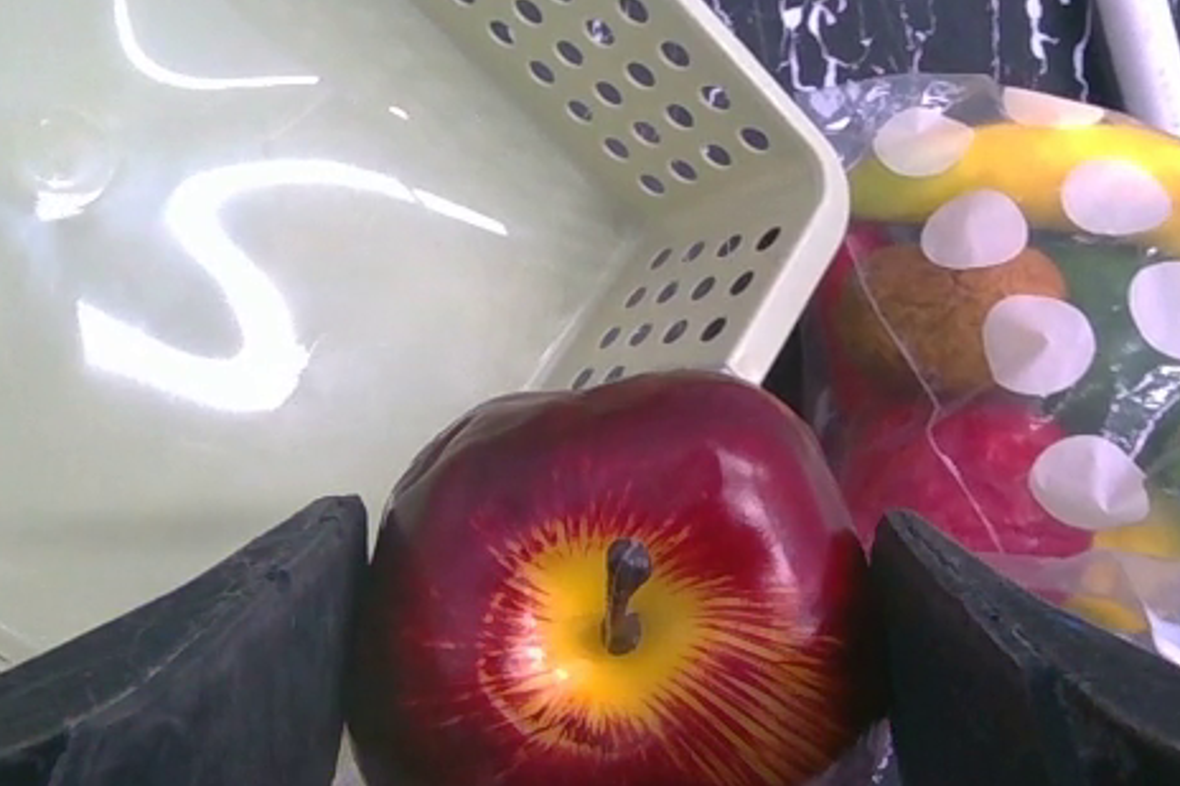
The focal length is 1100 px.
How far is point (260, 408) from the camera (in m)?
0.280
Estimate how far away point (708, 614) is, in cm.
12.5
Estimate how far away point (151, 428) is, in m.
0.266
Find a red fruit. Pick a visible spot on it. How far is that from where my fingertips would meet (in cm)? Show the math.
Where the fingertips would meet: pixel (616, 526), depth ≈ 14.9 cm
Red fruit: pixel (619, 690), depth ≈ 12.4 cm
Forward = object depth − fingertip depth = 12.4 − 14.9 = -2.5 cm
Right of the fingertips ≈ 0.1 cm
Down from the fingertips ≈ 1.6 cm
Total distance = √(forward² + right² + down²) = √((-2.5)² + 0.1² + 1.6²) = 3.0 cm
